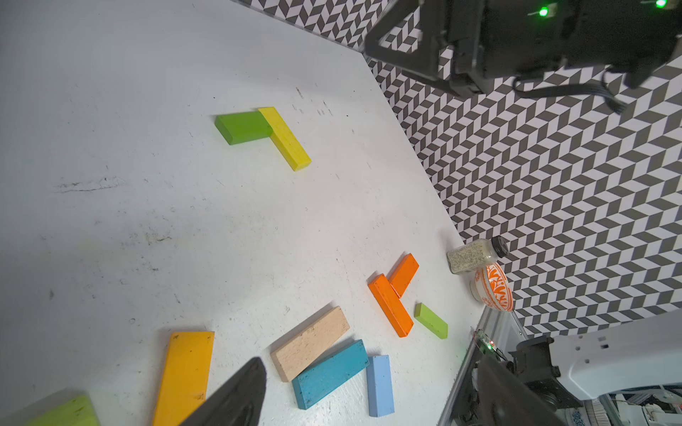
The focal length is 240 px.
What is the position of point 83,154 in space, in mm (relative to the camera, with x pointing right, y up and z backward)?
(-232, 56, -201)

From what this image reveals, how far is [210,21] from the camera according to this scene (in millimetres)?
351

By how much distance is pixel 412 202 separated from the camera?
0.54m

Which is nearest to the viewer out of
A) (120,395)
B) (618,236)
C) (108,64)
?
(120,395)

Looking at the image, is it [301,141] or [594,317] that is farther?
[594,317]

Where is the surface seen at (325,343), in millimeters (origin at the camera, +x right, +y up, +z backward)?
(-37, -124, -268)

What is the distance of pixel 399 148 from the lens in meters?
0.59

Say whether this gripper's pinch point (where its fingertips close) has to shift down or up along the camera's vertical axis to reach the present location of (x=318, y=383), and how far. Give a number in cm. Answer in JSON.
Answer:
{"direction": "down", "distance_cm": 10.3}

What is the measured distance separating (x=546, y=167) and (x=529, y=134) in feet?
0.27

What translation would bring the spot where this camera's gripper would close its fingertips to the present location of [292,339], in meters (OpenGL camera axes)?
(-0.069, -0.060, -0.151)

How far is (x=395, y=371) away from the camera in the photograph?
33.1 cm

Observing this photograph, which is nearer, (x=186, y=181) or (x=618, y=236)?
(x=186, y=181)

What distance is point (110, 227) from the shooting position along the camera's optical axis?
194 millimetres

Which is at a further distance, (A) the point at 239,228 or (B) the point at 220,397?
(A) the point at 239,228

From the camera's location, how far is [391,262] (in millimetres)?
413

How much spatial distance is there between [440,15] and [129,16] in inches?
13.58

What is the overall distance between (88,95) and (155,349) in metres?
0.22

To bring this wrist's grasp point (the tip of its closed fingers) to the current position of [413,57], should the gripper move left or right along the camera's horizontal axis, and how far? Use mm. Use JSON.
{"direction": "right", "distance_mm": 46}

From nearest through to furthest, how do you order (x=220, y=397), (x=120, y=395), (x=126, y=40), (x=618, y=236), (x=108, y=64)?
1. (x=220, y=397)
2. (x=120, y=395)
3. (x=108, y=64)
4. (x=126, y=40)
5. (x=618, y=236)

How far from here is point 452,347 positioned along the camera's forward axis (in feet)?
1.42

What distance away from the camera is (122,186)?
0.21 meters

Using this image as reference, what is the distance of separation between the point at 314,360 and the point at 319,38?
62.4 centimetres

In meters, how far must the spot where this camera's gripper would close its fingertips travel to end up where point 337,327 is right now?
0.20

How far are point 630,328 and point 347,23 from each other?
73.0 centimetres

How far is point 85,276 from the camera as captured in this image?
0.18 meters

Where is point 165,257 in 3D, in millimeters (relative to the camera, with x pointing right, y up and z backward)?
(-172, -27, -211)

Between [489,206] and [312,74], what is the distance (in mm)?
519
